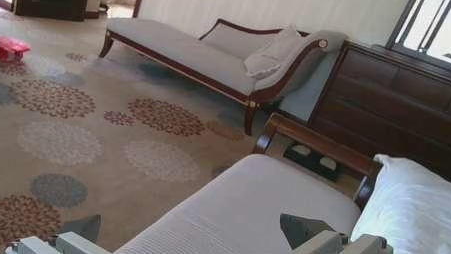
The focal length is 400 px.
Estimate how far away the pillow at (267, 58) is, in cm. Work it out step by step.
Real size ≈ 51.1 cm
Edge pixels: (247, 74), (299, 35)
Apparent size = √((299 - 247)² + (74 - 35)²) = 65 px
Distance from the camera = focal length · real size / apparent size = 400 · 51.1 / 65 = 314.5 cm
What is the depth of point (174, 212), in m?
1.07
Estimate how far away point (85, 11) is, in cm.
472.5
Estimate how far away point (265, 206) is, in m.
1.22
